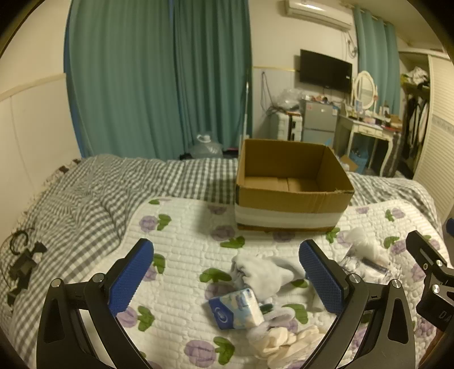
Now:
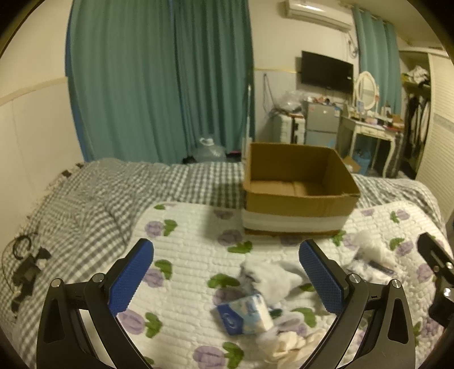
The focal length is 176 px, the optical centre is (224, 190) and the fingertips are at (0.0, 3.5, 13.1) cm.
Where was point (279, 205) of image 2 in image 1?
[271, 200]
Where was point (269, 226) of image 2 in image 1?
[262, 221]
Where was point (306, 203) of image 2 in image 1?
[299, 199]
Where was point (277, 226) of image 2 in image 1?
[270, 221]
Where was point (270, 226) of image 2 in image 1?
[263, 221]
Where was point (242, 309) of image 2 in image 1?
[232, 303]
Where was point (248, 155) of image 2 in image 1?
[242, 151]
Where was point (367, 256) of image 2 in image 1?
[359, 253]
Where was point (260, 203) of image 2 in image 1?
[253, 199]
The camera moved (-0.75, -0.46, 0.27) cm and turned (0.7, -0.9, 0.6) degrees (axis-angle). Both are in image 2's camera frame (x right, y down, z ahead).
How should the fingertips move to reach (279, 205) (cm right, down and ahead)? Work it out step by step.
Match in image 1: (271, 200)
Lens distortion: small
Without the rotation = (271, 200) rotated by (-0.7, 0.9, -0.6) degrees = (274, 202)
Disparity in x = 274 - 279 = -5 px, too small to triangulate
Depth ~ 26.6 cm
Right of the camera ~ 8.5 cm
Down from the camera ~ 2.2 cm
Offset = (right, down, depth) - fingertips = (8.5, 2.2, 26.6) - (0.0, 3.5, 13.1) = (8.5, -1.3, 13.5) cm
Between the fingers? no
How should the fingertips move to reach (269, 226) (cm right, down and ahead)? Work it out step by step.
Match in image 1: (262, 221)
Lens distortion: small
Without the rotation = (262, 221) rotated by (-0.7, 0.9, -0.6) degrees = (265, 223)
Disparity in x = 265 - 269 = -4 px, too small to triangulate
Depth ~ 30.1 cm
Right of the camera ~ 7.9 cm
Down from the camera ~ 6.2 cm
Offset = (right, down, depth) - fingertips = (7.9, 6.2, 30.1) - (0.0, 3.5, 13.1) = (7.9, 2.7, 17.0) cm
Between the fingers? no
